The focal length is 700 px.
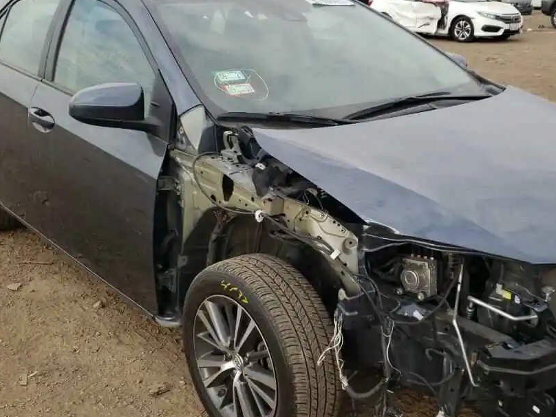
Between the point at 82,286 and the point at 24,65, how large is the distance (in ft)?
4.26

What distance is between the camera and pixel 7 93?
4.02 metres

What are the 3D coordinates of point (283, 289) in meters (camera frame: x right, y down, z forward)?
(0.02, 0.29, 2.54)

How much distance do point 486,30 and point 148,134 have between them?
15426 mm

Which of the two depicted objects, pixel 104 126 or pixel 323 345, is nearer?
pixel 323 345

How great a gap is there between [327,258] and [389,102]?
92 cm

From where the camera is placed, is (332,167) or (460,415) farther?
(460,415)

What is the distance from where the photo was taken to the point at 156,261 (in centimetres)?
306

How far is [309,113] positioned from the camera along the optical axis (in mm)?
2942

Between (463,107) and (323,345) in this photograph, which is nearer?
(323,345)

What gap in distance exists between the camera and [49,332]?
374 centimetres

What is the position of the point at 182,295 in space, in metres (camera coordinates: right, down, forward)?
(-0.41, 0.38, 3.10)

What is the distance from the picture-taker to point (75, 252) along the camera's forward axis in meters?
3.67

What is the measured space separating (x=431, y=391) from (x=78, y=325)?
2.18m

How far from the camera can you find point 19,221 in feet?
14.8

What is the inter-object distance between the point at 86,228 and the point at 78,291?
87 cm

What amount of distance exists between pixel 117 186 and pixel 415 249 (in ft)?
4.67

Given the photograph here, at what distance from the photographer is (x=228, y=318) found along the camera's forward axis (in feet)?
9.00

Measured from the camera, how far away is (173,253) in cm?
310

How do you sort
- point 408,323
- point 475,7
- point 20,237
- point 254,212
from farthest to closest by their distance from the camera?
1. point 475,7
2. point 20,237
3. point 254,212
4. point 408,323

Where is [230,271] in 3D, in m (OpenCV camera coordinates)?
(-0.17, 0.24, 2.65)

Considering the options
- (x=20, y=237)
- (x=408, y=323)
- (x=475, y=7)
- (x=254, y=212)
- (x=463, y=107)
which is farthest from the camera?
(x=475, y=7)

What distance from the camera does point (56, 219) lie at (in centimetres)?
373
